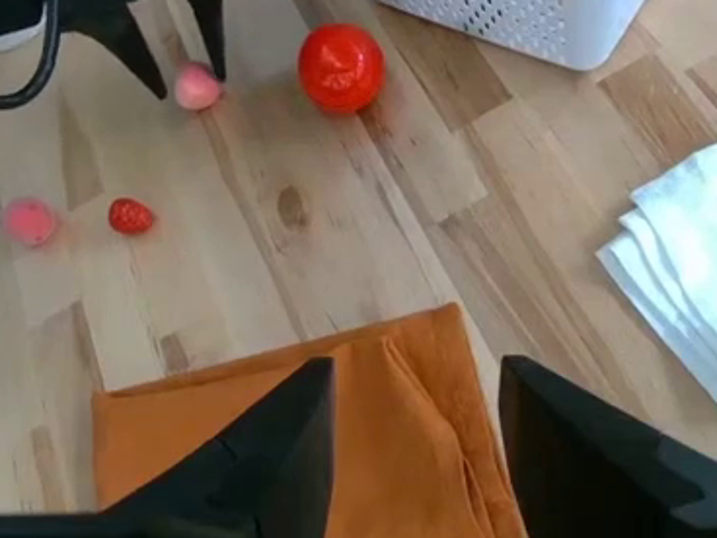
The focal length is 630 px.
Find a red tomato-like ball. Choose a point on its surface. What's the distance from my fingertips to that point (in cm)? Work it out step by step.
Where the fingertips would meet: at (429, 381), depth: about 10.9 cm
Red tomato-like ball: at (339, 57), depth: about 38.3 cm
Forward = object depth - fingertip depth = 38.3 - 10.9 = 27.4 cm
Right of the fingertips: about -2.7 cm
Down from the fingertips: about -15.0 cm
Total distance = sqrt(forward^2 + right^2 + down^2) = sqrt(27.4^2 + (-2.7)^2 + (-15.0)^2) = 31.4 cm
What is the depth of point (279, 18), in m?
0.461
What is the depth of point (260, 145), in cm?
42.7
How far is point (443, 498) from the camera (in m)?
0.310
